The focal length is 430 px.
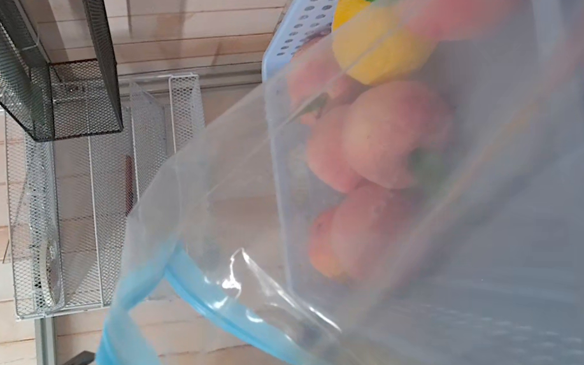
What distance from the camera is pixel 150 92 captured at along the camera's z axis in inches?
27.85

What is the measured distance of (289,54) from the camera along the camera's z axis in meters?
0.486

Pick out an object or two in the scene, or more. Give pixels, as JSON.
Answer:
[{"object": "bag", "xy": [456, 236]}]

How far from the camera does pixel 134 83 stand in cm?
69.9

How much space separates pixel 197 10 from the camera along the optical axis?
62.4cm

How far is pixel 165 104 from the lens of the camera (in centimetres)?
71.1

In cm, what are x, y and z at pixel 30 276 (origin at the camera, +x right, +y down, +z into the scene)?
(-39.8, 13.3, 57.1)

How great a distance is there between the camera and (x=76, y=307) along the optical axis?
56.6cm

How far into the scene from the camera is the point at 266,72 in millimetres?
500

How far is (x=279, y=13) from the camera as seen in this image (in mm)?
685
